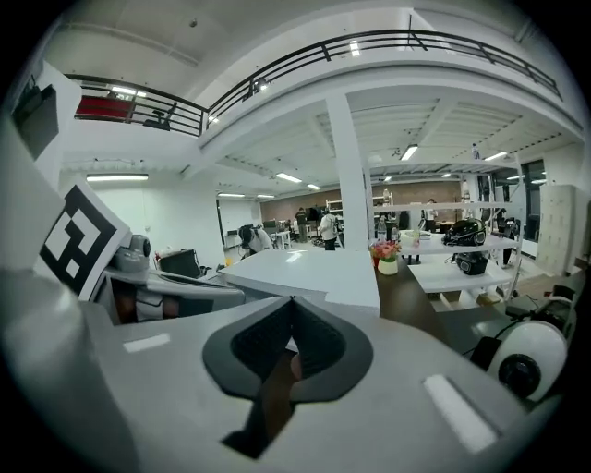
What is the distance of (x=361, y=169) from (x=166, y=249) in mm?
3593

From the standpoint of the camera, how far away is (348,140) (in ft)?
3.470

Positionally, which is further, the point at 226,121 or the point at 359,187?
the point at 226,121

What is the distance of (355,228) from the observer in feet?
3.865

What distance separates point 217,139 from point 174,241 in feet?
8.037

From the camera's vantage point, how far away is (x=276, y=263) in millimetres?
425

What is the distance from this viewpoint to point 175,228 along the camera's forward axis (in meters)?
2.686

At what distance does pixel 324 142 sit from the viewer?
2.152 m

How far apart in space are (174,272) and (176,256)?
0.318m

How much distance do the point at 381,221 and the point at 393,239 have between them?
0.215 meters

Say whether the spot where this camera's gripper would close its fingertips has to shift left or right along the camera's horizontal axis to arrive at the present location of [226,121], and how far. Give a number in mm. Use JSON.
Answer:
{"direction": "left", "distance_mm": 964}

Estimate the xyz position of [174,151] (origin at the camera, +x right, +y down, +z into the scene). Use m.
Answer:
(-2.032, -1.391, 1.715)

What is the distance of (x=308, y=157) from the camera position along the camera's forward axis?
3.211 metres

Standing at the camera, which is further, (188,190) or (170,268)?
(188,190)

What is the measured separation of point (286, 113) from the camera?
4.098 feet

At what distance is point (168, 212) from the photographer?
252.0 centimetres

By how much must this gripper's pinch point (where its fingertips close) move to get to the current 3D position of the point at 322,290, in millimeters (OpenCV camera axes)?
(59, 56, 147)

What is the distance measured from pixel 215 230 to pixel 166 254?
161.8cm

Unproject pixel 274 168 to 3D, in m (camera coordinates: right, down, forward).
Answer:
(-0.596, -1.861, 3.780)

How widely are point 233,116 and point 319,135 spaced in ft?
4.254

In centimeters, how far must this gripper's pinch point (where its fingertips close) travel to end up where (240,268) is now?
34.6

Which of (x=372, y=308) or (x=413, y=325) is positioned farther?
(x=413, y=325)

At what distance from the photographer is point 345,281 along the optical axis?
0.909ft

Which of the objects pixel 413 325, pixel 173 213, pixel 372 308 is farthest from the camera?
pixel 173 213

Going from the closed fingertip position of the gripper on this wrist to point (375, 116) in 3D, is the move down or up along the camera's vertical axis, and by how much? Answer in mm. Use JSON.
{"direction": "up", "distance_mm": 1811}

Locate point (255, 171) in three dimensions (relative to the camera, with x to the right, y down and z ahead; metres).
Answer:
(-1.055, -1.632, 3.425)

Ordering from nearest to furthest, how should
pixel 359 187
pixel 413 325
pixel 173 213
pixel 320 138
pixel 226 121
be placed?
1. pixel 413 325
2. pixel 359 187
3. pixel 226 121
4. pixel 320 138
5. pixel 173 213
